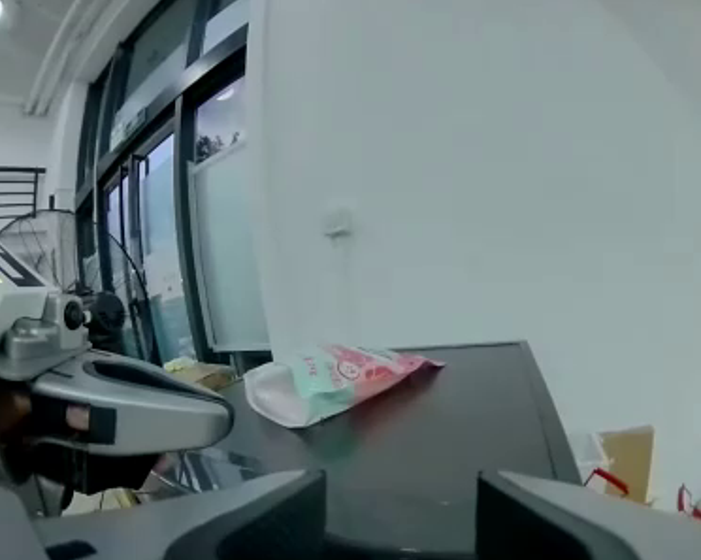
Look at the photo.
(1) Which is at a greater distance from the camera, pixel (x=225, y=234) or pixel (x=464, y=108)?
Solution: Looks like pixel (x=225, y=234).
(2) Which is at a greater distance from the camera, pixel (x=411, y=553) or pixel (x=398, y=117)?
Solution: Looks like pixel (x=398, y=117).
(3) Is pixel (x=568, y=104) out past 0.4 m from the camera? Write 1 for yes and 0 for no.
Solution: 1
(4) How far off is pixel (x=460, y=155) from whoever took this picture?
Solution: Depth: 0.807 m.
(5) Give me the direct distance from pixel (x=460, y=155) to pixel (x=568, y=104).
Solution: About 0.366 m apart.
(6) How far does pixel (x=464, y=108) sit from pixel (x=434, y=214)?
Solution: Straight line: 0.350 m.
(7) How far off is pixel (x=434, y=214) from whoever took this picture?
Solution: Close to 0.849 m.
